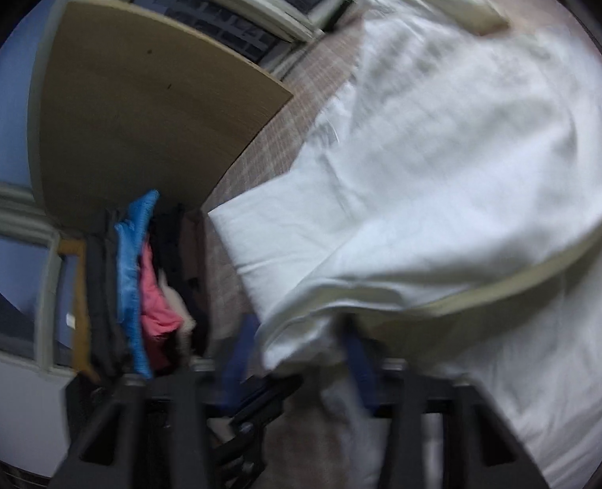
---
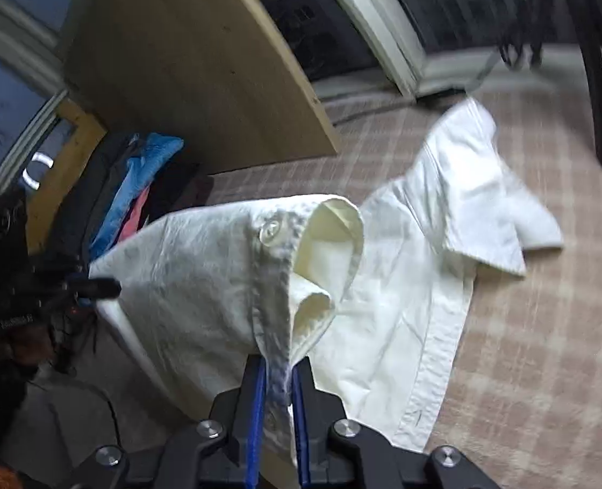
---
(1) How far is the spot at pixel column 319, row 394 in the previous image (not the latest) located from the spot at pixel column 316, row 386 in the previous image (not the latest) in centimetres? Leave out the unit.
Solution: 0.7
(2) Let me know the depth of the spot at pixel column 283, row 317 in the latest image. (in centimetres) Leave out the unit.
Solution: 10.7
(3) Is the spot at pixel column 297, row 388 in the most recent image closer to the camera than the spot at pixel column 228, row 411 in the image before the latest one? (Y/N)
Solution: N
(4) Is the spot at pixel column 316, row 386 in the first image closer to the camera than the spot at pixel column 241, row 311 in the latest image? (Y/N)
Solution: N
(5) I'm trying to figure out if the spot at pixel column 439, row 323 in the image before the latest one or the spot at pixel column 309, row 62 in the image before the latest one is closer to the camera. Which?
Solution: spot at pixel column 439, row 323 in the image before the latest one
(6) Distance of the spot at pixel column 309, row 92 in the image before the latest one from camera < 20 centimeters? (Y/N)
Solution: N
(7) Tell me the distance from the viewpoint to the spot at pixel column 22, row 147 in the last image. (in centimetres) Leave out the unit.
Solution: 58.5
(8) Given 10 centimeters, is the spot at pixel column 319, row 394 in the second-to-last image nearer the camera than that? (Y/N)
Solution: N
